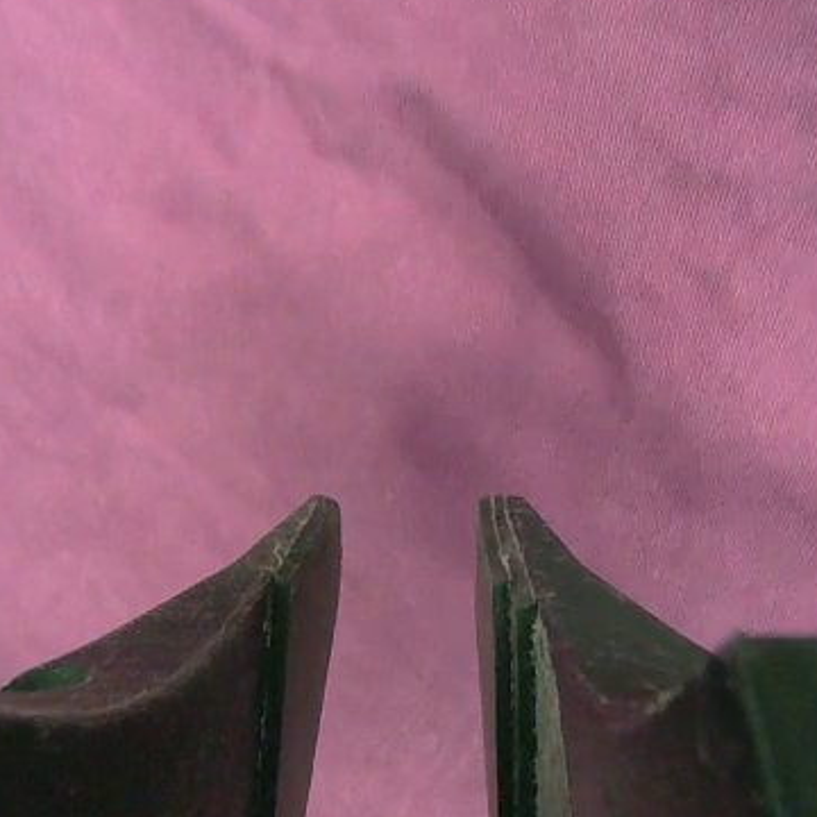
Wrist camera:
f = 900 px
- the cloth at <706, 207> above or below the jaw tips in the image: above
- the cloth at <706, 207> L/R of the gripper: right
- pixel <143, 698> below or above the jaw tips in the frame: below
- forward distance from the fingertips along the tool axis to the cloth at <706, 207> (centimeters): 4.1
